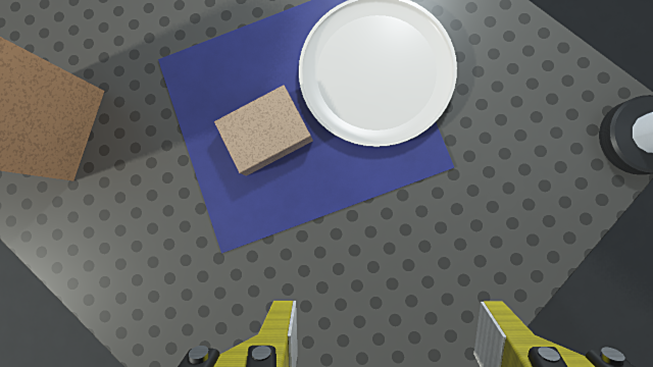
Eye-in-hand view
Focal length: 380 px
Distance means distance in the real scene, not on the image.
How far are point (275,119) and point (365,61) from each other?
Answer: ~13.6 cm
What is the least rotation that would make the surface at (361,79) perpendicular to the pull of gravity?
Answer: ~0°
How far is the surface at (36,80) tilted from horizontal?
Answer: ~90°
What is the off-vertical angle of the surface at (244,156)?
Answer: ~90°
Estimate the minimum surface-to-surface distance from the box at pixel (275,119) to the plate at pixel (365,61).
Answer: ~1.4 cm
